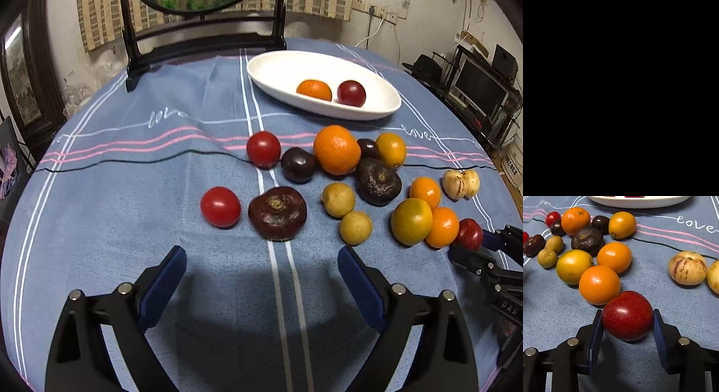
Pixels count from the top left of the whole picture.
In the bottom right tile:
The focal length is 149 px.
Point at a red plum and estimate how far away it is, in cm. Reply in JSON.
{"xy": [628, 315], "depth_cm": 9.7}
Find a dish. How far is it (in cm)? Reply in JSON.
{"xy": [667, 198], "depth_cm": 20.8}
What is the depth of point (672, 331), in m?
0.085
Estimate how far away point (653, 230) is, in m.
0.208
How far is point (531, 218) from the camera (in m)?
0.275
